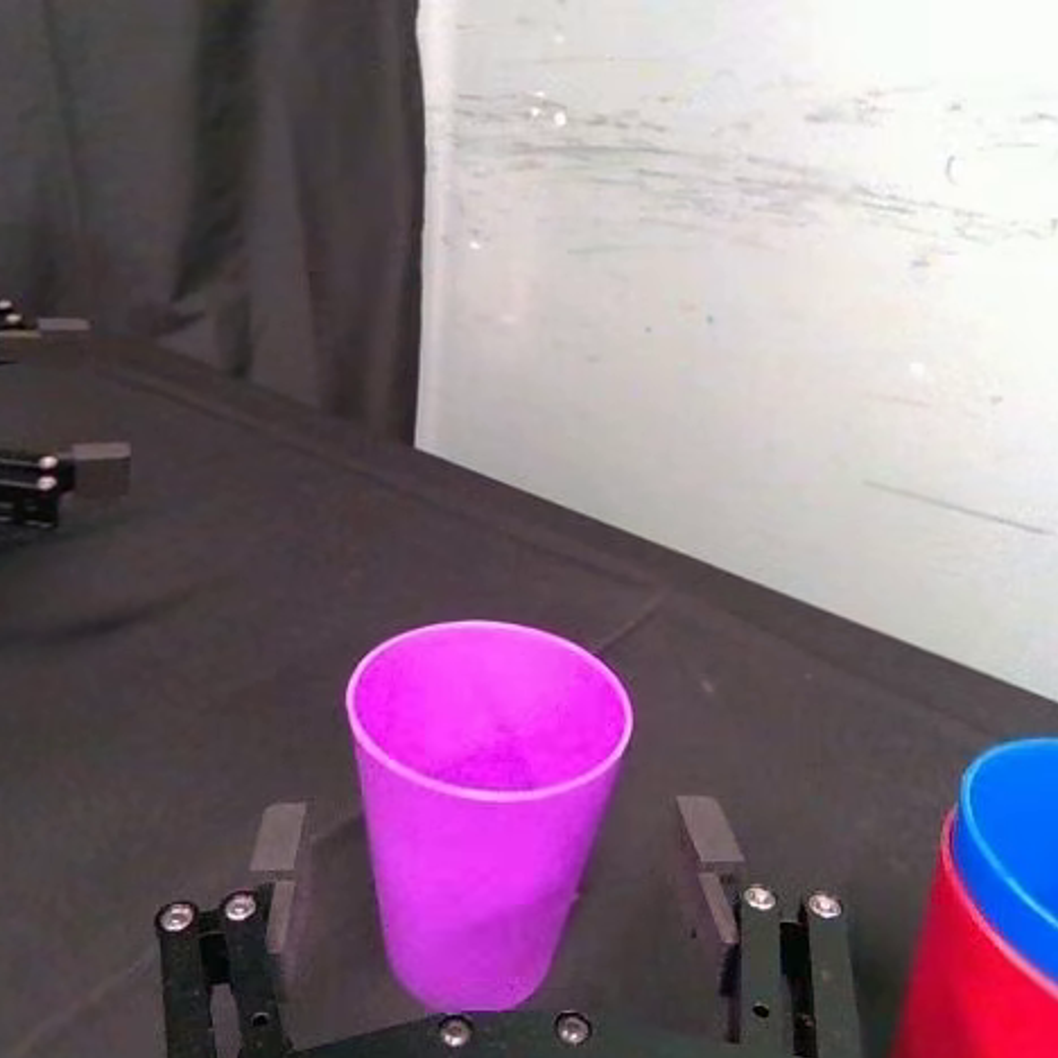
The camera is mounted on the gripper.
How much distance separates the camera from the red cup at [984, 1018], in millimetres?
156 mm
The purple cup at [493, 724]: how wide, in millimetres?
55 mm
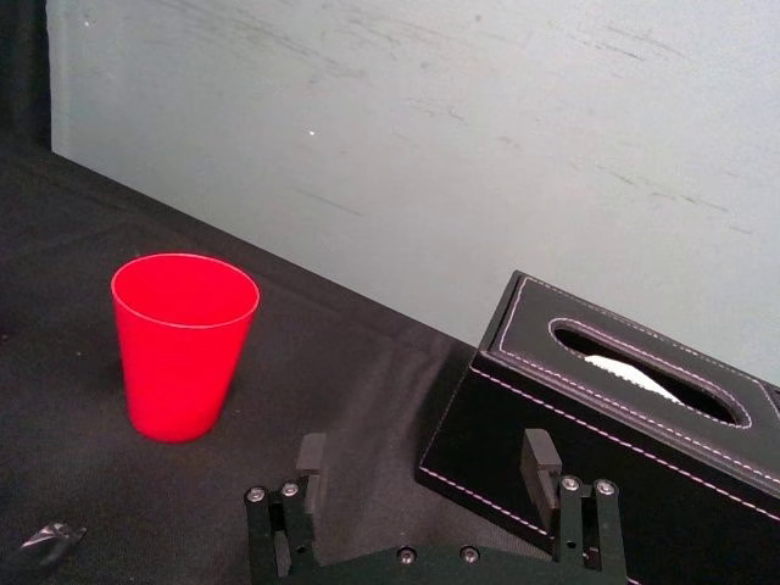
How much distance separates the camera from the red cup at [185, 307], in millimetres?
263 mm
The red cup at [185, 307]: how wide, in millimetres?
55 mm
